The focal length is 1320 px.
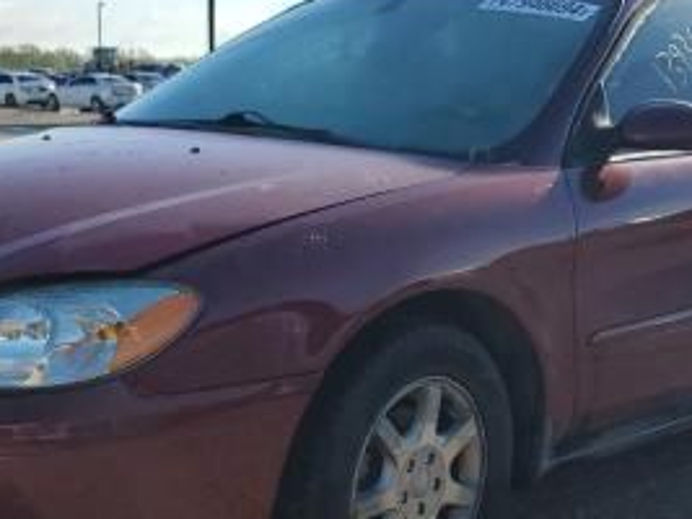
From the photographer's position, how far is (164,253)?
2.74 metres

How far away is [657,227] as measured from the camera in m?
3.74

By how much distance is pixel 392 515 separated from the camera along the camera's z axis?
10.3 feet

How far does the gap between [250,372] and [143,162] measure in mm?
835

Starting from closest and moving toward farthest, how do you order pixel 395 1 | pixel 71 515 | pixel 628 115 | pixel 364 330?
pixel 71 515 → pixel 364 330 → pixel 628 115 → pixel 395 1

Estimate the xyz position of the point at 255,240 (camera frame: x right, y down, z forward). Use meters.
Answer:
(-0.19, -0.04, 2.84)

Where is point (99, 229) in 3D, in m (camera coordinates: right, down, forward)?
(-0.52, -0.06, 2.82)

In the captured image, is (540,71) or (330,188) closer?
(330,188)

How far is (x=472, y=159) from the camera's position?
3.45 m

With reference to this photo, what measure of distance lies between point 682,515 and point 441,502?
122cm

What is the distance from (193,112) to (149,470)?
1736mm

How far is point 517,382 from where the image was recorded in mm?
3450

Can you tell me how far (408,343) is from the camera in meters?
3.07

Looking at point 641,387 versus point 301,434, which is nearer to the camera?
point 301,434

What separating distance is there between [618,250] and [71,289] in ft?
5.24

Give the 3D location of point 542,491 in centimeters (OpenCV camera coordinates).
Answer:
(65, 76, 433)

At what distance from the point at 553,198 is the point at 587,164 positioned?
0.64ft

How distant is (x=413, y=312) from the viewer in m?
3.14

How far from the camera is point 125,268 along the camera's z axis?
2698mm

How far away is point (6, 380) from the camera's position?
2578 mm

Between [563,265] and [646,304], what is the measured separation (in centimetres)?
39

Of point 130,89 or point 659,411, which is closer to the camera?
point 659,411

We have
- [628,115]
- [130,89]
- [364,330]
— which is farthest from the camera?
[130,89]
